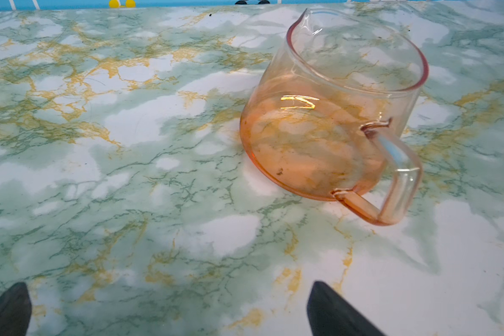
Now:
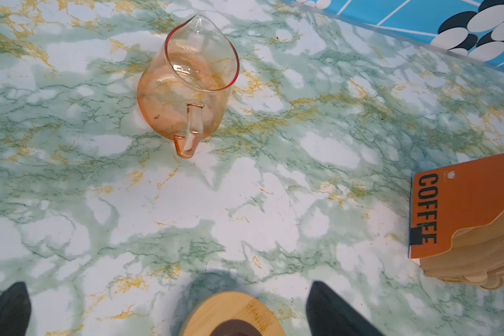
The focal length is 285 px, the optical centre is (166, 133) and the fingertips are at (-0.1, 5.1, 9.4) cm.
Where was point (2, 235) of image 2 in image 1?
out of view
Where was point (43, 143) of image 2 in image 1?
[129, 256]
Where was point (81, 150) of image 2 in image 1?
[188, 254]
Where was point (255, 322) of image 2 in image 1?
out of view
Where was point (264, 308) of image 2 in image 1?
out of view
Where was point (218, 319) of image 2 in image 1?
out of view
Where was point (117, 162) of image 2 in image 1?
[251, 261]
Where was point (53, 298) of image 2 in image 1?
out of view
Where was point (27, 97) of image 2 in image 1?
[92, 191]
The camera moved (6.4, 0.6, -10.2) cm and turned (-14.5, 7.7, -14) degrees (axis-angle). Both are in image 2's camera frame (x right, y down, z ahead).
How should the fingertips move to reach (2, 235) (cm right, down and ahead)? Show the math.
Same point in image 1: out of view, so can't triangulate
Depth ≈ 24.5 cm
Right of the camera ≈ -14.2 cm
Down from the camera ≈ 8.3 cm
From the fingertips = (right, down, depth) − fingertips = (-14.2, 8.3, 24.5) − (-0.1, 5.1, 9.4) = (-14.1, 3.2, 15.1) cm
Between the fingers? no
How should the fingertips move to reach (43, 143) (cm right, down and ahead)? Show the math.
Same point in image 1: (129, 256)
Lens distortion: small
With the camera's turn undone = (129, 256) rotated by (14.5, -7.7, 14) degrees = (74, 164)
Parallax in x = 74 − 43 = 31 px
Pixels from centre = 74 − 166 = -92 px
Depth = (focal length × move right − pixels from centre × move ahead) ÷ parallax = (285 × 6.4 − (-92) × (-10.2)) ÷ 31 = (1824 − 938.4) ÷ 31 = 885.6 ÷ 31 = 28.6 cm
Right of the camera = (x − centre x) × depth ÷ focal length = (43 − 166) × 28.6 ÷ 285 = -12.3 cm
Down from the camera = (y − centre y) × depth ÷ focal length = (143 − 133) × 28.6 ÷ 285 = 1.0 cm
From the fingertips = (right, down, depth) − fingertips = (-12.3, 1.0, 28.6) − (-0.1, 5.1, 9.4) = (-12.2, -4.1, 19.2) cm
Between the fingers? no
